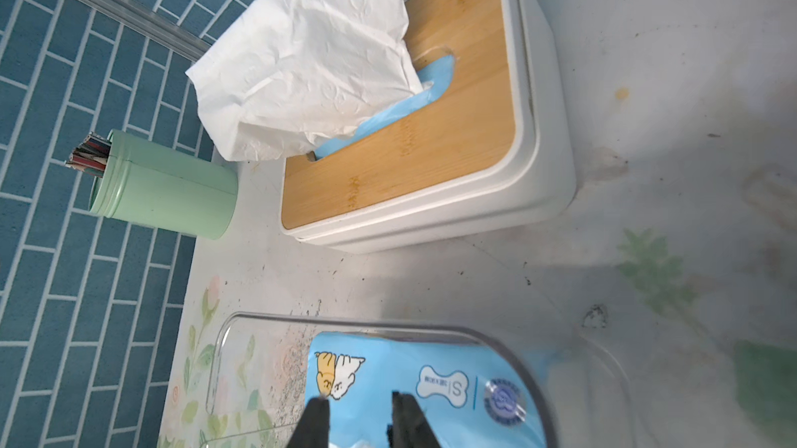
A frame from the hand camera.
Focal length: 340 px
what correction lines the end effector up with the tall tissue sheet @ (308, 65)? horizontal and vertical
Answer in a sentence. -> You'd go 2 centimetres to the left and 7 centimetres up.
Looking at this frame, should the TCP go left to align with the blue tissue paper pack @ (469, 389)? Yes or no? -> No
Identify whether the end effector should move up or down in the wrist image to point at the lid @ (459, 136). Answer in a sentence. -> The gripper should go up.
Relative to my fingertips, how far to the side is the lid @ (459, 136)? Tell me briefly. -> 5 centimetres to the right, more or less.
